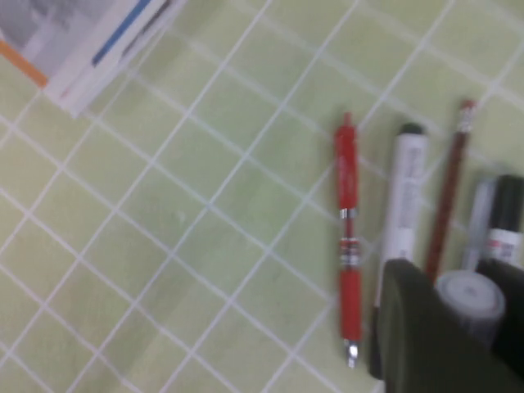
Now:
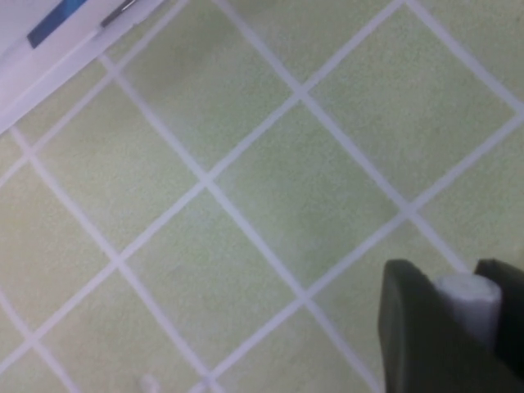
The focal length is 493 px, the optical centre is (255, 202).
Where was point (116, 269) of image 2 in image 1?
[152, 169]
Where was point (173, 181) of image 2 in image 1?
[174, 118]
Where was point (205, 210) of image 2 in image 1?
[192, 129]
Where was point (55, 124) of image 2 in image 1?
[106, 103]
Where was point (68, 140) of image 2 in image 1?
[115, 110]
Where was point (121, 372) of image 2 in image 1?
[164, 220]
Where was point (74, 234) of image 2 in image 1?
[126, 157]
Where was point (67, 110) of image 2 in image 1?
[112, 95]
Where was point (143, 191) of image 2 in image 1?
[159, 126]
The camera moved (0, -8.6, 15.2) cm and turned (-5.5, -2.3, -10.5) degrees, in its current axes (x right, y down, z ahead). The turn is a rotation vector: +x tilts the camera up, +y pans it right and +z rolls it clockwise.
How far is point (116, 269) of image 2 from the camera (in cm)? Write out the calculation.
In image 1: (152, 169)
Lens distortion: small
With the camera's turn undone = (152, 169) rotated by (5.5, 2.3, 10.5) degrees = (183, 105)
Parallax in y = 105 - 269 = -164 px
Pixels from centre = 105 - 202 = -97 px
Depth = (focal length * move down - pixels from centre * move ahead) / parallax = (493 * (-8.6) - (-97) * 15.2) / (-164) = (-4239.8 - (-1474.4)) / (-164) = -2765.4 / (-164) = 16.9 cm
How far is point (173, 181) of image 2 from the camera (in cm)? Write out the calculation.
In image 1: (174, 118)
Lens distortion: small
With the camera's turn undone = (174, 118) rotated by (5.5, 2.3, 10.5) degrees = (214, 57)
Parallax in y = 57 - 181 = -124 px
Pixels from centre = 57 - 202 = -145 px
Depth = (focal length * move down - pixels from centre * move ahead) / parallax = (493 * (-8.6) - (-145) * 15.2) / (-124) = (-4239.8 - (-2204)) / (-124) = -2035.8 / (-124) = 16.4 cm
